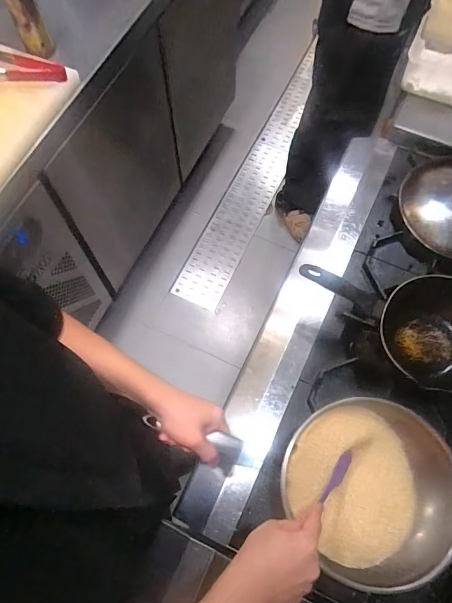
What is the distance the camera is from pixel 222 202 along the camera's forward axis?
1.826 meters

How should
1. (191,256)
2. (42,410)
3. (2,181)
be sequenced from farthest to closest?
(191,256), (2,181), (42,410)

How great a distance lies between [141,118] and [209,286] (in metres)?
0.671

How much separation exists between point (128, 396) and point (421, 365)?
504mm

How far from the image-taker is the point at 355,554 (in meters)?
0.488

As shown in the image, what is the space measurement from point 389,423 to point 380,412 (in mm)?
22

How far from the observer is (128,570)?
1.635 feet

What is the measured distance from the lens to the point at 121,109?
57.47 inches

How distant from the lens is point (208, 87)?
5.170 feet

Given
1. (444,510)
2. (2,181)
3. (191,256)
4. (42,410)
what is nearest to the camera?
(42,410)

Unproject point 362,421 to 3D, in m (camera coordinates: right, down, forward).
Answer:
(0.214, 0.191, 0.560)

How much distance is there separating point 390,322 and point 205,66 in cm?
127.2

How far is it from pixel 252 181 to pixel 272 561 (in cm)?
172.3

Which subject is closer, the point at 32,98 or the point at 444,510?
the point at 444,510

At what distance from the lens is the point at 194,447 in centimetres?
47.3

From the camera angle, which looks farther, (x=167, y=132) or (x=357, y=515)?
(x=167, y=132)

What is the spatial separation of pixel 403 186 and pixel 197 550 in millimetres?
816

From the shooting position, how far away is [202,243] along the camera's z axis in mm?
1715

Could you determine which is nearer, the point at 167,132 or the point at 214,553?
the point at 214,553

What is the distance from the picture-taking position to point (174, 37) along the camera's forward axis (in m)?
1.459

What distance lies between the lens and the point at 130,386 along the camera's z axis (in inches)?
18.82

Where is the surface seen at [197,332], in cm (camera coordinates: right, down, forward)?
(-12.0, 14.4, 153.4)

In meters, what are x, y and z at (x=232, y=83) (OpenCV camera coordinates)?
(0.024, -0.823, 1.585)
